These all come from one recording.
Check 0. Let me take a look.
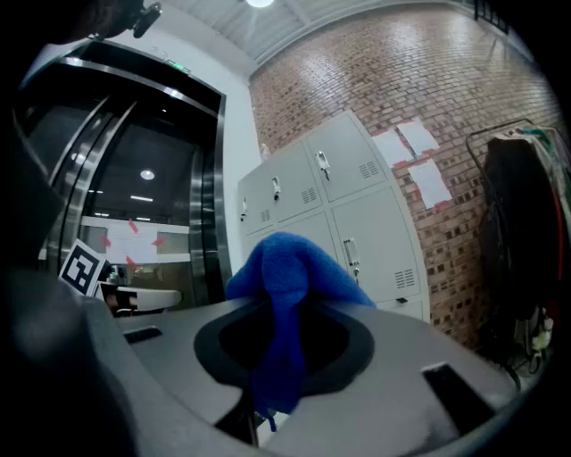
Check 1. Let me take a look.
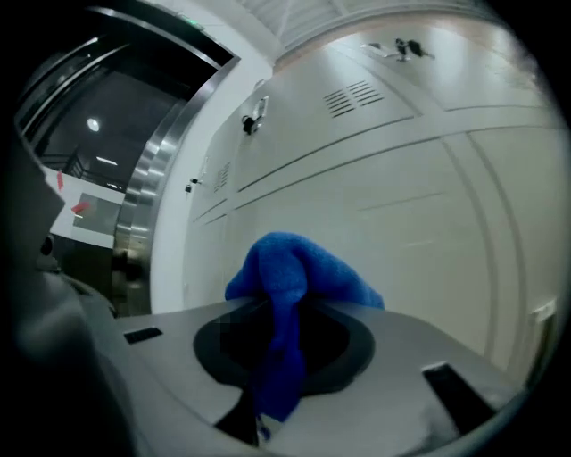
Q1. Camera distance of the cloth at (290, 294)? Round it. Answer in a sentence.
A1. The cloth at (290, 294) appears at a camera distance of 0.09 m.

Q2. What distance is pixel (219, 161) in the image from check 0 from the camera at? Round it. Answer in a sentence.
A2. From the lens, pixel (219, 161) in the image from check 0 is about 0.92 m away.

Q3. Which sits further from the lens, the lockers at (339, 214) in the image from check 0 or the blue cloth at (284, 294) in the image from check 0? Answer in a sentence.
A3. Of the blue cloth at (284, 294) in the image from check 0 and the lockers at (339, 214) in the image from check 0, the one farther from the camera is the lockers.

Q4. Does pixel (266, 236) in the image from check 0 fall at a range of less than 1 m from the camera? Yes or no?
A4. yes

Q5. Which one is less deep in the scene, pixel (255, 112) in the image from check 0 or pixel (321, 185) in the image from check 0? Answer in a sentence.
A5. Of pixel (255, 112) in the image from check 0 and pixel (321, 185) in the image from check 0, the lower depth value goes to pixel (321, 185) in the image from check 0.

